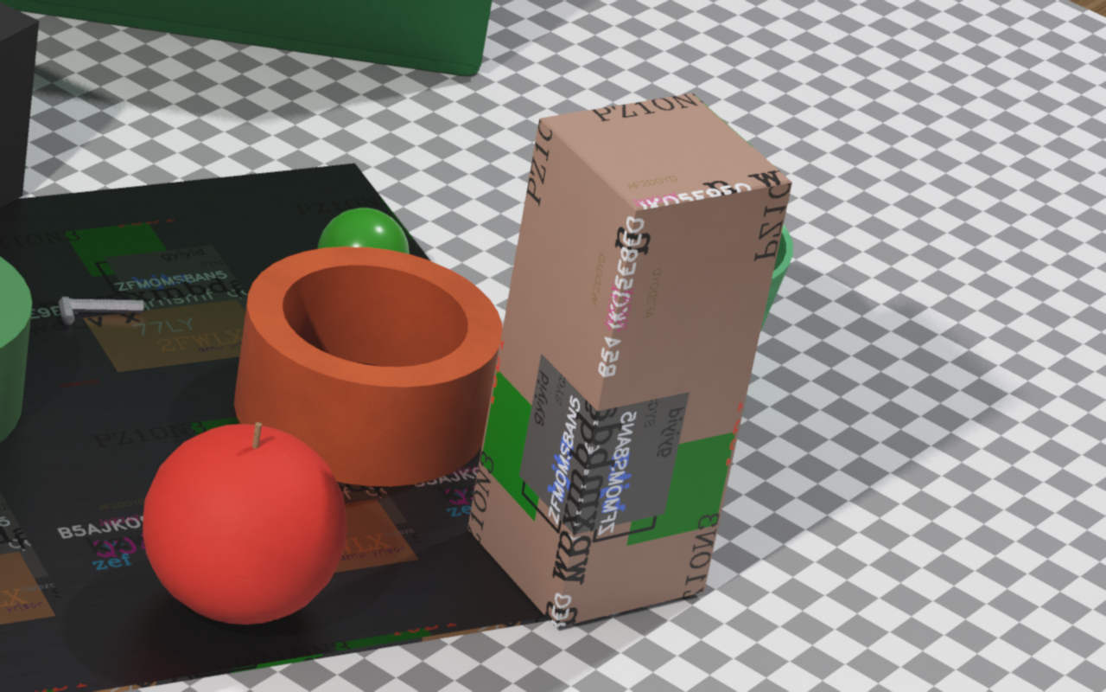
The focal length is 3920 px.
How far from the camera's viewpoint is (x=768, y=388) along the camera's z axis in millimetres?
1682

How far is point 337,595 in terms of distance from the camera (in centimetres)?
150.6

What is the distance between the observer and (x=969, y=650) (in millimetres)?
1543

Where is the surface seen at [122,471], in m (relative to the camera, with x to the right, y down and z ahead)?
(-0.171, 0.050, 1.553)

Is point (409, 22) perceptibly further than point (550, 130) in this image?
Yes

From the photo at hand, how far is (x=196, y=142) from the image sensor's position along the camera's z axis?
1784mm

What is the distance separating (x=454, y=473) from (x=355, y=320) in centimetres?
8.9

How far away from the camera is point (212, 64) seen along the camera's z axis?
6.062ft

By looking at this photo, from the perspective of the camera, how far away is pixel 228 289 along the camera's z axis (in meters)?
1.68

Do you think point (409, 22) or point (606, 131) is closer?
point (606, 131)

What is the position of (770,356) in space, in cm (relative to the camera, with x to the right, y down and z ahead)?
(9.4, 0.5, 170.5)

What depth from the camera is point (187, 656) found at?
4.787ft

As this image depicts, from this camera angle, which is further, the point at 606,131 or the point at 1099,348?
the point at 1099,348

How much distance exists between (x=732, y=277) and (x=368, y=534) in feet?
0.63

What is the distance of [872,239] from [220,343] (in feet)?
1.09

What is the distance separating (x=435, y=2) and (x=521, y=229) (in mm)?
387

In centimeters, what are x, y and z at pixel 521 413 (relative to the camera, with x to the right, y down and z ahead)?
(-1.2, 2.6, 150.3)

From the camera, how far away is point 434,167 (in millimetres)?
1798

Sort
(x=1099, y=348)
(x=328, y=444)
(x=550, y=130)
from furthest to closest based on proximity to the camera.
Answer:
(x=1099, y=348) > (x=328, y=444) > (x=550, y=130)

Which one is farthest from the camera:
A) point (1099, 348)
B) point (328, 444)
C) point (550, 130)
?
point (1099, 348)

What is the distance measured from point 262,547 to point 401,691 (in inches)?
3.11

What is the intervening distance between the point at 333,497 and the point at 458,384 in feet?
0.38

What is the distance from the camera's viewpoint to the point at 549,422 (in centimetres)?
148.7
